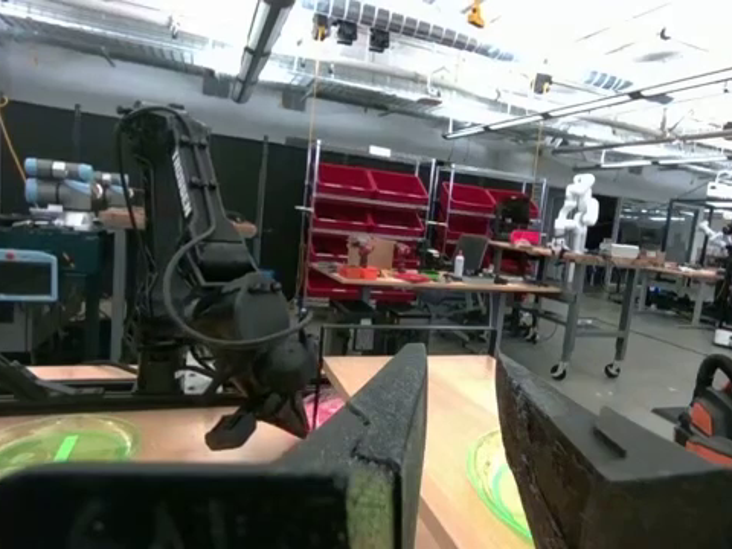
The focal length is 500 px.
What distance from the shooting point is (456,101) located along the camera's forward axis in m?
5.086

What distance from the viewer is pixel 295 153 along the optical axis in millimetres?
4721

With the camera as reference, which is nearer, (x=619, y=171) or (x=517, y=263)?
(x=517, y=263)

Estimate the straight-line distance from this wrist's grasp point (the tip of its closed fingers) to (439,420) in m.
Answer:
0.270

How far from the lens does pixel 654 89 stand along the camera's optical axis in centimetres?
433.5

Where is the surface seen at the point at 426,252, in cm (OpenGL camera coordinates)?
(46.0, 16.6, -369.8)

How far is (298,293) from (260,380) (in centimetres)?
408.2

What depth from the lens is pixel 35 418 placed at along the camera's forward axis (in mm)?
622

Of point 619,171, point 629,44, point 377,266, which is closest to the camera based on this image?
point 377,266

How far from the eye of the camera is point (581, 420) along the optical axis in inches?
2.71

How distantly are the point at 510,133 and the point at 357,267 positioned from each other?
308.9cm

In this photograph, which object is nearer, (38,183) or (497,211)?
(38,183)

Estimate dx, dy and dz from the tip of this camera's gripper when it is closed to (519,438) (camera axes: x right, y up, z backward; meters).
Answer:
(0.008, -0.010, 0.022)

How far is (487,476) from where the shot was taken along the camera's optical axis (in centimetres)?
28.5

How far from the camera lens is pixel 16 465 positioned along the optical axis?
1.706ft

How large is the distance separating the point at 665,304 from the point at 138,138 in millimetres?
6382

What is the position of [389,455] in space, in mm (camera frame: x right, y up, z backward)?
(3, -23, -62)

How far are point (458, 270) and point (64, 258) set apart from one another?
2.422 meters

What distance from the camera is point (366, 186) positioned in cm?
452.1

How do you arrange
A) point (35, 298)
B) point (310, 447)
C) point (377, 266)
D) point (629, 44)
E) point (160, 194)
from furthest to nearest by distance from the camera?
point (629, 44), point (377, 266), point (35, 298), point (160, 194), point (310, 447)

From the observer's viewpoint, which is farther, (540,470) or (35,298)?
(35,298)

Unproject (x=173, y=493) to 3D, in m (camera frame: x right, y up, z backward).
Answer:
(-0.014, -0.016, -0.038)

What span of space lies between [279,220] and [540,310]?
249.7 cm

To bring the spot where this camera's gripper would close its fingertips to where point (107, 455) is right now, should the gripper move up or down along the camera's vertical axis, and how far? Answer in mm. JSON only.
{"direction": "down", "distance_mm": 176}

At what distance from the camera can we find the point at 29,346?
8.018ft

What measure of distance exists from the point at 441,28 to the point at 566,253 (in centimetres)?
212.4

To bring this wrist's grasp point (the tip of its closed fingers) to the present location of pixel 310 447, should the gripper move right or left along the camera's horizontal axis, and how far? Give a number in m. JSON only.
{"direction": "left", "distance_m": 0.027}
